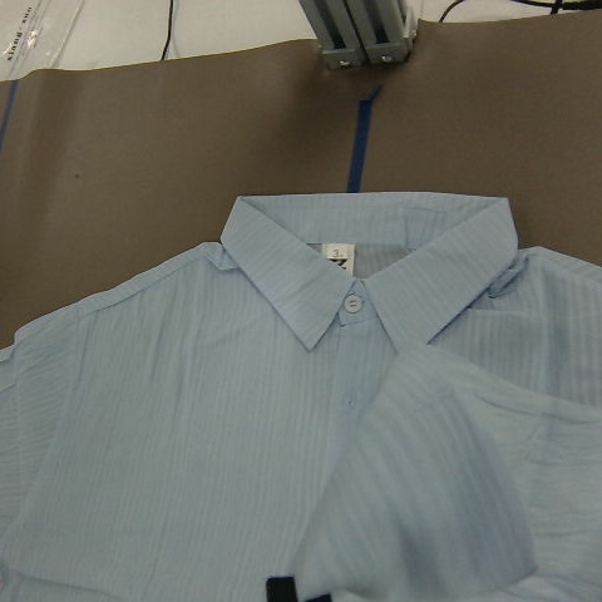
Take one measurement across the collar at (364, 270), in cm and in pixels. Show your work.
Physical size ≈ 18.5 cm
Endpoints: (244, 272), (505, 268)
Size in the image = sqrt((505 - 244)^2 + (272 - 268)^2) = 261 px
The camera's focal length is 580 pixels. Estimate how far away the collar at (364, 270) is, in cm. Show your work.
Depth = focal length * physical size / size in the image = 580 * 18.5 / 261 = 41.1 cm
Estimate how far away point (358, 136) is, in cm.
44.6
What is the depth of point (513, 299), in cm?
37.0
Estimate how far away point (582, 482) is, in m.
0.332
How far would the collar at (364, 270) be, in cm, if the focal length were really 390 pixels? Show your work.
Depth = focal length * physical size / size in the image = 390 * 18.5 / 261 = 27.6 cm
